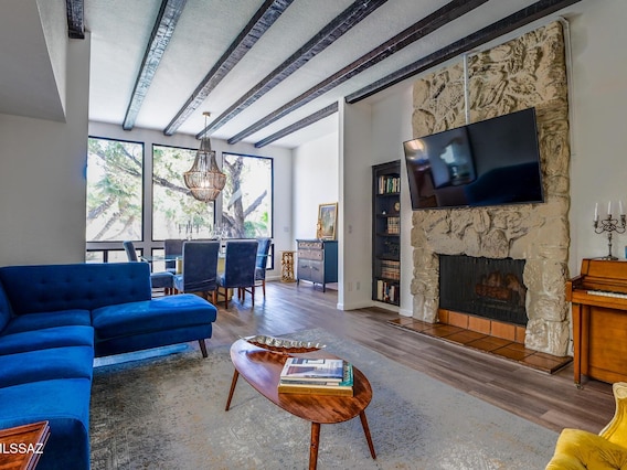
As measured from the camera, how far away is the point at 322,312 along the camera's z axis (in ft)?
15.9

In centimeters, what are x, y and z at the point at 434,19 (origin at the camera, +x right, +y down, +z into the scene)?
(105, -188, 300)

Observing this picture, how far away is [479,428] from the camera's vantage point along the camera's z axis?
80.9 inches

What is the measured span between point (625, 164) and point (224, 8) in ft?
11.7

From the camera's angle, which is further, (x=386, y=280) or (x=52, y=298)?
(x=386, y=280)

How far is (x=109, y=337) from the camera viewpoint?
2611mm

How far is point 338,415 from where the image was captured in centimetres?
149

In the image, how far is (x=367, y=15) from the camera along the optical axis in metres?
2.97

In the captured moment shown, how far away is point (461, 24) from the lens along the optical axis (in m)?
3.19

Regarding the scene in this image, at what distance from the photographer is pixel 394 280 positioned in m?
4.97

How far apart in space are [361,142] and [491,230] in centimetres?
230

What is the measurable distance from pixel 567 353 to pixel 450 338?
99cm

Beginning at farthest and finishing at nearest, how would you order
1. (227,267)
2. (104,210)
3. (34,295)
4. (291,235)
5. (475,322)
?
1. (291,235)
2. (104,210)
3. (227,267)
4. (475,322)
5. (34,295)

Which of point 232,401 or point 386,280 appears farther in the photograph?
point 386,280

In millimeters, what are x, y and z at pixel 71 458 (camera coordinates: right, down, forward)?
(-897, 827, 1220)

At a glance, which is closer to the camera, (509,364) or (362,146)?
(509,364)

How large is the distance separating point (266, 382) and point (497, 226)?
3003 millimetres

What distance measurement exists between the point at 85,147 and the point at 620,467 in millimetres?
4359

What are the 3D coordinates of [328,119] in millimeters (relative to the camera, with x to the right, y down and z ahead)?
(256, -2059, 6078)

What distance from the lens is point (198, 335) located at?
9.97ft

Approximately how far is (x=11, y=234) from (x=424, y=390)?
381 centimetres

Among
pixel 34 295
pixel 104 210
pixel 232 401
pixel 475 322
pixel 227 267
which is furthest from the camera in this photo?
pixel 104 210

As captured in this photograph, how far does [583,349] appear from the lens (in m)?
2.68
